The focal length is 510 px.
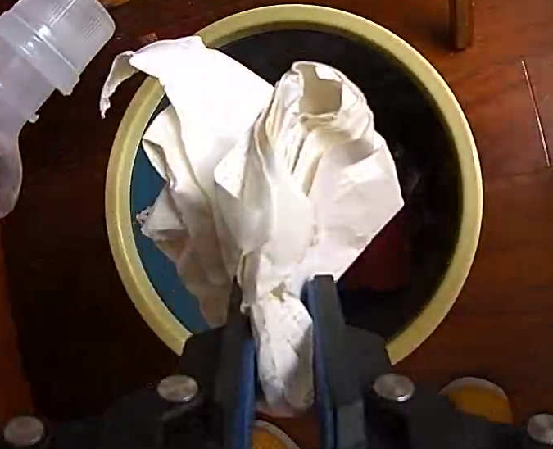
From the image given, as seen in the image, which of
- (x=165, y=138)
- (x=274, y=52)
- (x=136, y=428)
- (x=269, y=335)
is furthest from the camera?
(x=274, y=52)

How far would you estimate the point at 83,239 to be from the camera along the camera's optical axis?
63.1 cm

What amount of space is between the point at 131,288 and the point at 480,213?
0.224 meters

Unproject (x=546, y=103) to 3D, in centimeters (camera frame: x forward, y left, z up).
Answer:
(47.5, -29.2, 12.3)

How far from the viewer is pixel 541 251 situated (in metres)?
0.483

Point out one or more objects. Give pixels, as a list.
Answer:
- crumpled paper [272, 170]

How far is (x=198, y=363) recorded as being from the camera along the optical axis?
0.094 metres

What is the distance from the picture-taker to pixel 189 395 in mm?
81

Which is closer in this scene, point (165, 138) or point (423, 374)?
point (165, 138)

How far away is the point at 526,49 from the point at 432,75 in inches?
11.64

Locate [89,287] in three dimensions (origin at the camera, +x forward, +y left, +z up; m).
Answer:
(0.631, 0.246, -0.089)

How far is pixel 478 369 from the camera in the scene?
506 millimetres

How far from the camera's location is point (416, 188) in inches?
15.06

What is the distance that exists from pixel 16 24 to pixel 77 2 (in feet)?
0.054

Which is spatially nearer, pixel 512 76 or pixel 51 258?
pixel 512 76

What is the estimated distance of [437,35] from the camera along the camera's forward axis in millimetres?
503

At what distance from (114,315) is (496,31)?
0.577 m

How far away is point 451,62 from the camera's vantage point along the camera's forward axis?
0.501 metres
